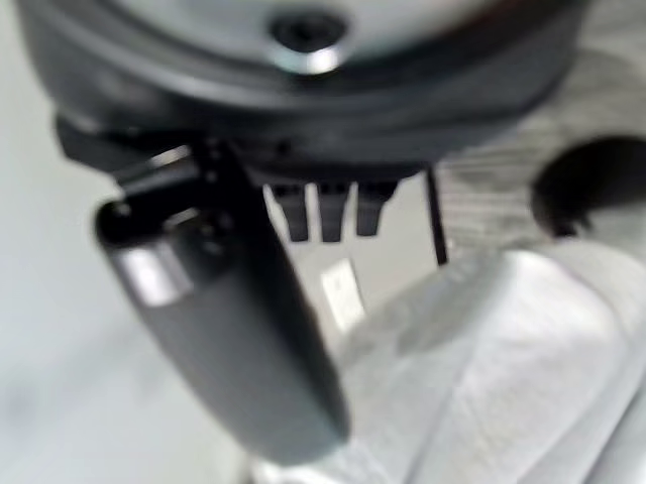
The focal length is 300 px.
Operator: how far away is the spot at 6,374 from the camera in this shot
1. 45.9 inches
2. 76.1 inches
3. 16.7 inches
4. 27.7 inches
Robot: 3. 16.7 inches
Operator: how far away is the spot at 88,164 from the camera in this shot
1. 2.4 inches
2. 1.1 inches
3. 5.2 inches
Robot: 1. 2.4 inches
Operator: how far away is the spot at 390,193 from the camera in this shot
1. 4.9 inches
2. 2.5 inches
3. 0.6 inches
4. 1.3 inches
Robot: 1. 4.9 inches
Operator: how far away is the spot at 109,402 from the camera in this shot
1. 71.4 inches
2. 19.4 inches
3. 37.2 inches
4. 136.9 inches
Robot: 2. 19.4 inches
